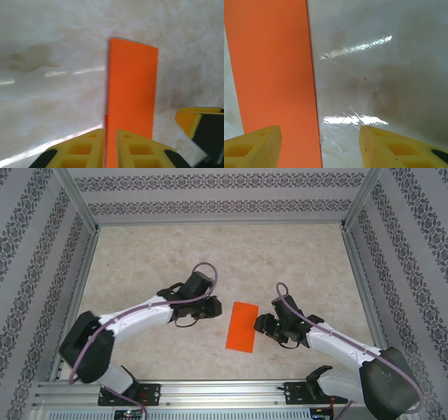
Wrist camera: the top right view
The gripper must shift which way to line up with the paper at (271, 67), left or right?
left
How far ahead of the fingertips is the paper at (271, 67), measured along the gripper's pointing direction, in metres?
0.065 metres
